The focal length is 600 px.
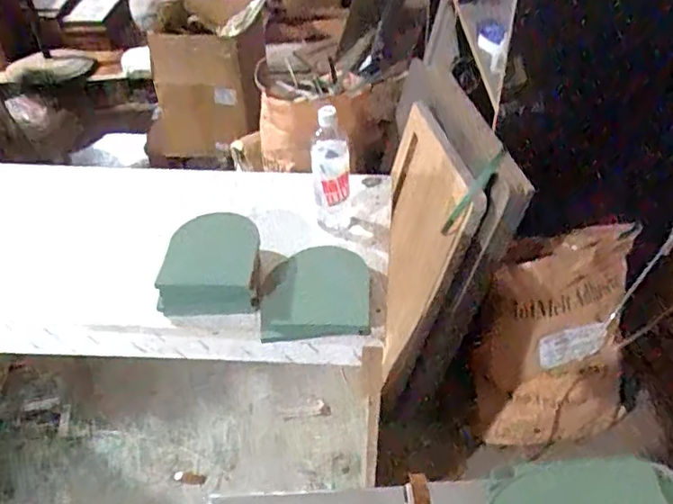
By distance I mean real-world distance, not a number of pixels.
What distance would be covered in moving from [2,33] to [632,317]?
8.117 ft

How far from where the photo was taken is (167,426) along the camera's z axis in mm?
1688

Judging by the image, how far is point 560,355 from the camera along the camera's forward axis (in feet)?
4.718

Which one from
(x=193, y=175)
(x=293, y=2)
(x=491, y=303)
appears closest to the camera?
(x=193, y=175)

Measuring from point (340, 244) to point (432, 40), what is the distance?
3.534ft

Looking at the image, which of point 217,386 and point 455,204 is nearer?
point 455,204

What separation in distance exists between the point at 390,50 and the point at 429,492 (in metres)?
1.720

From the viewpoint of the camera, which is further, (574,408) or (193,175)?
(574,408)

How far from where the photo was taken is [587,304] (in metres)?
1.402

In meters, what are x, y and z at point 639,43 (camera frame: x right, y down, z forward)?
(0.607, -0.417, 1.204)

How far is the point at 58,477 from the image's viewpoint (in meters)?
1.454

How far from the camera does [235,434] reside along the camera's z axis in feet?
5.595

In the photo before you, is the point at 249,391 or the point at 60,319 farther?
the point at 249,391

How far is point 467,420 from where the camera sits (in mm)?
1593

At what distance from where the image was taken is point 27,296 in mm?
1332

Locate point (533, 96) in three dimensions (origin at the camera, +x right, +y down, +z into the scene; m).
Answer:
(0.414, -0.325, 1.259)

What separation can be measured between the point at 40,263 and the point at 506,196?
1007 millimetres

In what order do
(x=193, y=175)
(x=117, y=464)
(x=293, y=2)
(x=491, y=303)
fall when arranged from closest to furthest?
(x=193, y=175)
(x=491, y=303)
(x=117, y=464)
(x=293, y=2)

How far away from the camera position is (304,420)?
172.5 cm

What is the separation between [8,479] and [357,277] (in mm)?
1035

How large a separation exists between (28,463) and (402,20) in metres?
1.712

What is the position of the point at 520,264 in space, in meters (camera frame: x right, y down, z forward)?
(0.417, 0.028, 1.363)

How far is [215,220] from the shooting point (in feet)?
3.332
